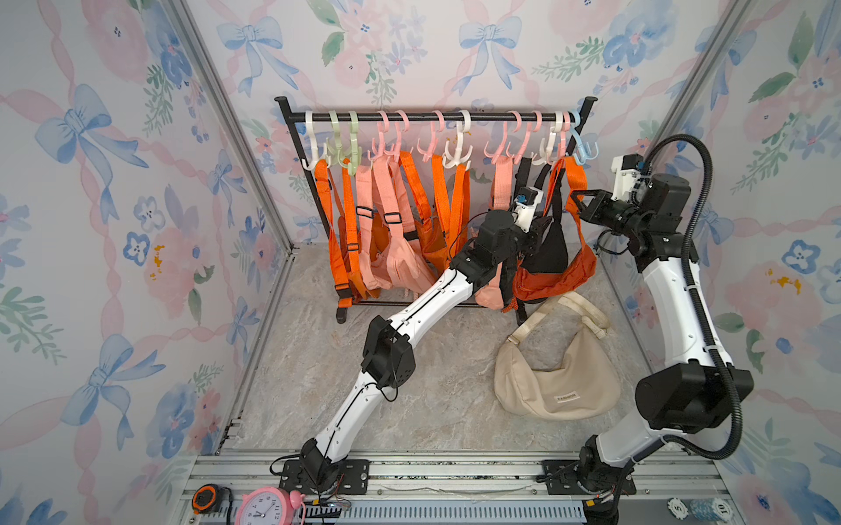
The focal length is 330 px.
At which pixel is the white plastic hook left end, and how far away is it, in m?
(317, 161), 0.756 m
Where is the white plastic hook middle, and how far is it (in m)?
(464, 122), 0.668 m
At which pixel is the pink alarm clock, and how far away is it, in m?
(260, 505), 0.700 m
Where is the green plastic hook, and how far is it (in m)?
(346, 153), 0.778 m
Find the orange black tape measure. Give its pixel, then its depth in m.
(206, 498), 0.705 m
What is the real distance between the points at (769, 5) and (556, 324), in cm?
83.5
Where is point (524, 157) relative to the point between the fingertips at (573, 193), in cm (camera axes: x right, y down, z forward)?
-11.4, -7.9, -0.6
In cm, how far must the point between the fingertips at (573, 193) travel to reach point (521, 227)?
15.9
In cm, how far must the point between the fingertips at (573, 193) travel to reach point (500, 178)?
17.0
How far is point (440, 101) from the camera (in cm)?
87.9
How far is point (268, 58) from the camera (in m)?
0.795
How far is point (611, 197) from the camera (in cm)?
66.1
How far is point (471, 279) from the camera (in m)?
0.651
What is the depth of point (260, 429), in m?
0.825
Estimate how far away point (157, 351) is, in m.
0.652
